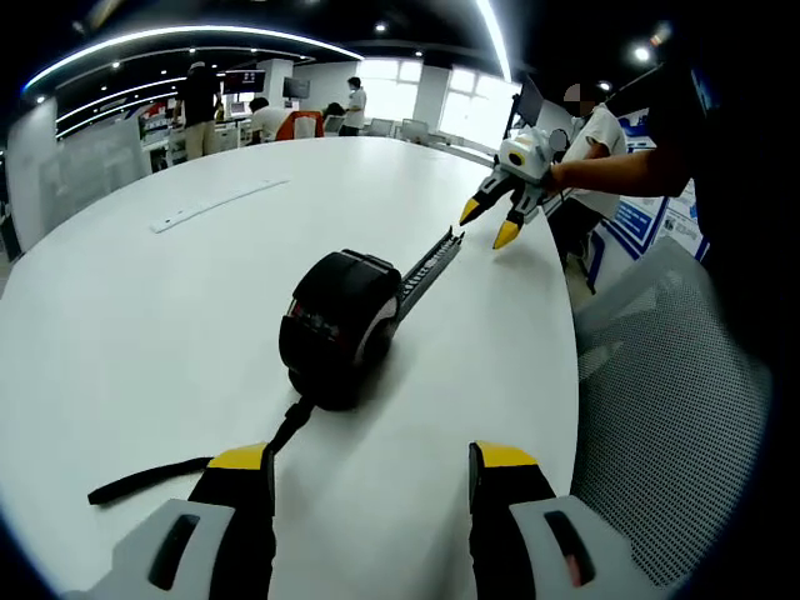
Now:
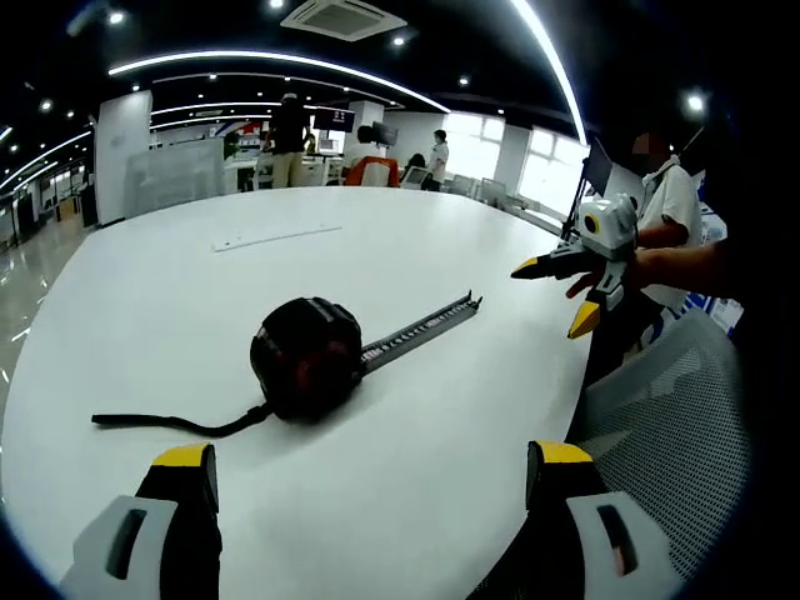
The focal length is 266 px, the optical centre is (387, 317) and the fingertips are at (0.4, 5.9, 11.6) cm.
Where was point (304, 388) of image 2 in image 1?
[360, 362]
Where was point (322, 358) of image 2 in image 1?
[377, 321]
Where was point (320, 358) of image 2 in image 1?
[374, 324]
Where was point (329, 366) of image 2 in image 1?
[379, 332]
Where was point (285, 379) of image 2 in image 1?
[337, 360]
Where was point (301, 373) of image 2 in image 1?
[361, 345]
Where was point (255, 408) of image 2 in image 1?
[293, 407]
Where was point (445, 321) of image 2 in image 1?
[440, 260]
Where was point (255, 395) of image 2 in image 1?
[284, 392]
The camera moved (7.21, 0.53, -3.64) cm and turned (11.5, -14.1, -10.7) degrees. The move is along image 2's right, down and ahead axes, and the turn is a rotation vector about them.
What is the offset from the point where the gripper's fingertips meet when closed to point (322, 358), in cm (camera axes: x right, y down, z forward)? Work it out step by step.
In image 1: (377, 321)
Lens distortion: small
Without the rotation = (377, 321) rotated by (-11.5, 14.1, 10.7) degrees = (438, 380)
Parallax in x = 438 - 322 = 116 px
Pixels from centre = 438 - 387 = 51 px
Depth = (focal length · move right - pixels from centre · move ahead) / parallax = (266 · 7.21 - 51 · (-3.64)) / 116 = (1917.86 - (-185.64)) / 116 = 2103.5 / 116 = 18.1 cm
Right of the camera ≈ -4.6 cm
Down from the camera ≈ 2.9 cm
Offset = (right, down, depth) - fingertips = (-4.6, 2.9, 18.1) - (0.4, 5.9, 11.6) = (-5.0, -3.0, 6.5) cm
Would the fingertips close on that exact spot? no
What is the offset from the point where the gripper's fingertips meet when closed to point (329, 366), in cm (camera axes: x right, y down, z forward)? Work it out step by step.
In image 1: (379, 332)
Lens distortion: small
Without the rotation = (379, 332) rotated by (-11.5, 14.1, 10.7) degrees = (438, 392)
Parallax in x = 438 - 329 = 109 px
Pixels from centre = 438 - 387 = 51 px
Depth = (focal length · move right - pixels from centre · move ahead) / parallax = (266 · 7.21 - 51 · (-3.64)) / 109 = (1917.86 - (-185.64)) / 109 = 2103.5 / 109 = 19.3 cm
Right of the camera ≈ -4.4 cm
Down from the camera ≈ 3.7 cm
Offset = (right, down, depth) - fingertips = (-4.4, 3.7, 19.3) - (0.4, 5.9, 11.6) = (-4.8, -2.2, 7.7) cm
Would the fingertips close on that exact spot? no
